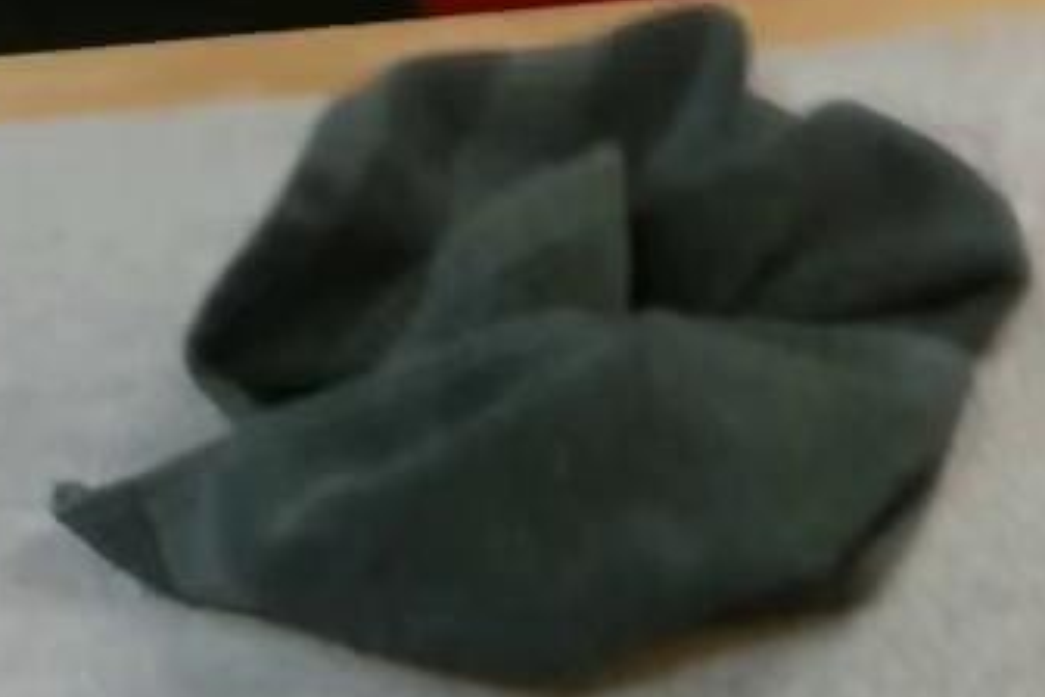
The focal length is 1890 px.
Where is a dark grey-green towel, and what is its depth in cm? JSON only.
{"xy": [586, 353], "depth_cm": 47.4}
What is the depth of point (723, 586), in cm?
46.9
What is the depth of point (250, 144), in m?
0.66
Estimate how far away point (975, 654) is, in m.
0.48
